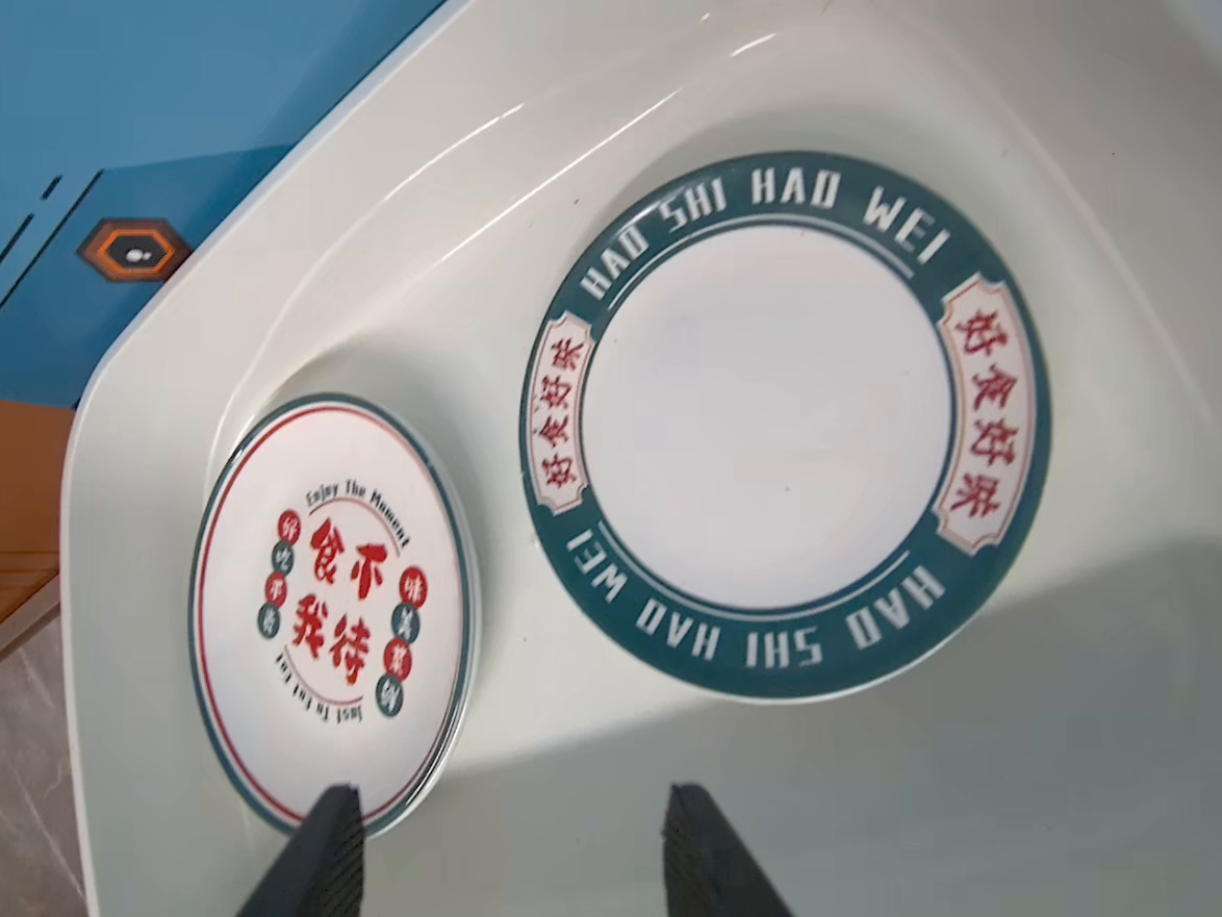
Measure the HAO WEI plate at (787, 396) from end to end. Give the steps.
Real size ≈ 17.7 cm
Opposite edges: (540, 334), (1032, 516)
Size in the image = √((1032 − 540)² + (516 − 334)²) = 525 px
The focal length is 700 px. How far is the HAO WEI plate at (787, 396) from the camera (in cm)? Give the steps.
Distance = focal length × real size / size in the image = 700 × 17.7 / 525 = 23.6 cm
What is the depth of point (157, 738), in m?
0.374
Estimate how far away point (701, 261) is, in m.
0.271
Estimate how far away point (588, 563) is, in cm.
27.7
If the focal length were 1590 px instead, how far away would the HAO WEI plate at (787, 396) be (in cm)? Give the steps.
Distance = focal length × real size / size in the image = 1590 × 17.7 / 525 = 53.6 cm
